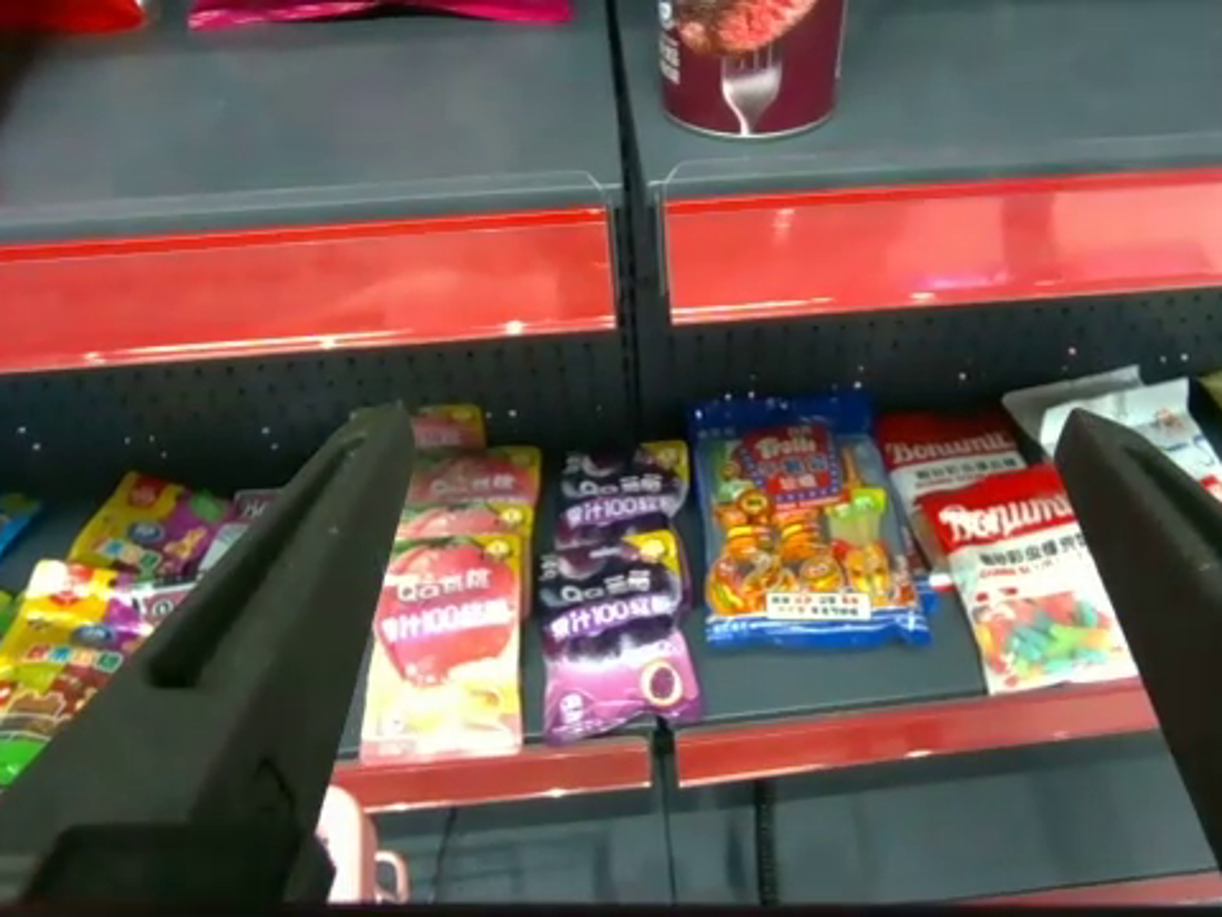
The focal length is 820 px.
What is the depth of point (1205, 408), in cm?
76.4
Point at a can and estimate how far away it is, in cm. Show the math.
Pixel: (744, 49)
Edges: (660, 68), (838, 68)
Span in the image = 838 - 660 = 178 px
Actual span ≈ 6.1 cm
Distance = focal length · actual span / span in the image = 820 · 6.1 / 178 = 28.1 cm
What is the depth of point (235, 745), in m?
0.072
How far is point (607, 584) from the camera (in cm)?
62.6
